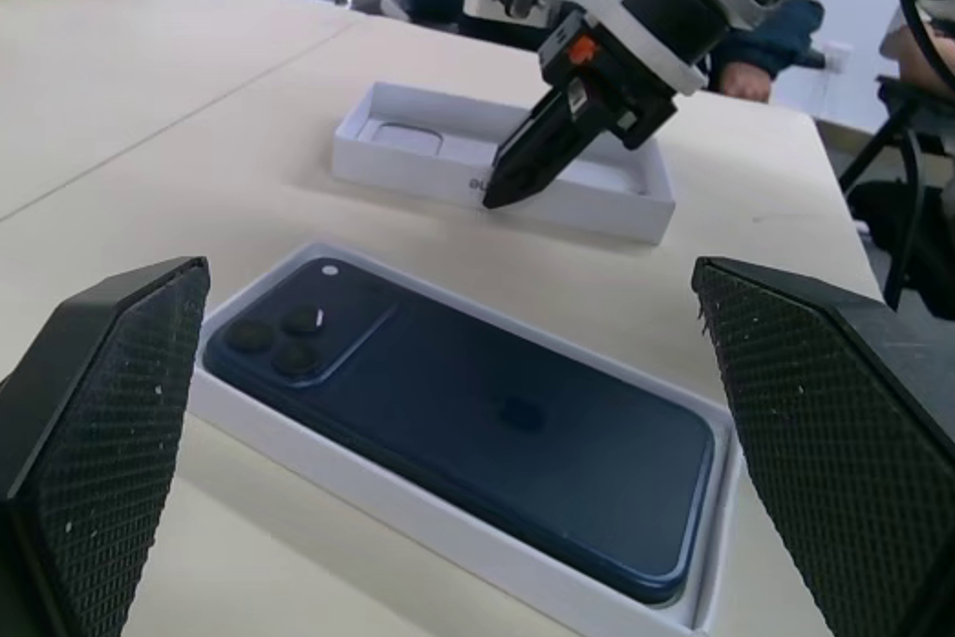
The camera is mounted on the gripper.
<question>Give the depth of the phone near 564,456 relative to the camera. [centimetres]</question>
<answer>21.6 cm</answer>
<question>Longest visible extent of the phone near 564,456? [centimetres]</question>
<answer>15.5 cm</answer>
